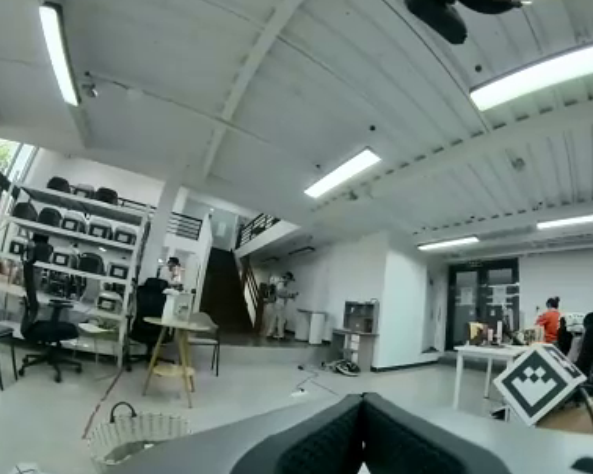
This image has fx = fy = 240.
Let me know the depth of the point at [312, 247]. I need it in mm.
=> About 6499 mm
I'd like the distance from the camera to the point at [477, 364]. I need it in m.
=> About 3.796 m
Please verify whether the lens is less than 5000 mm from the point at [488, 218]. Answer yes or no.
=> Yes
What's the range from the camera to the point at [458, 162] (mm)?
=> About 2217 mm
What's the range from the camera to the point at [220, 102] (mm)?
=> About 2513 mm
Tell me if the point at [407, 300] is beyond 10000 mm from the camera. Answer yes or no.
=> No
